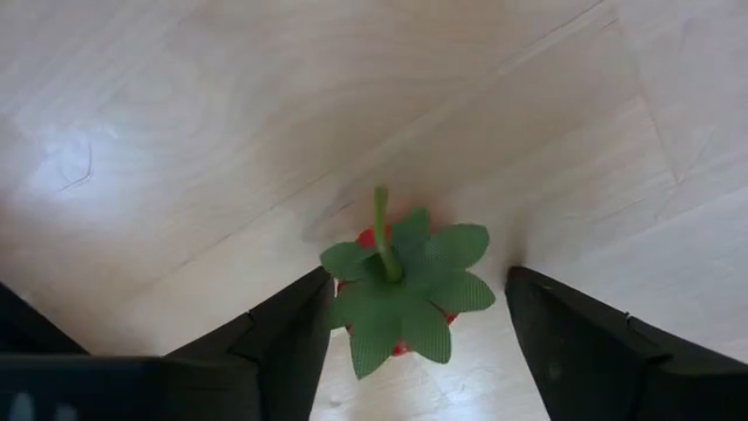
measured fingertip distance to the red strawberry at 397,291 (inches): 0.4
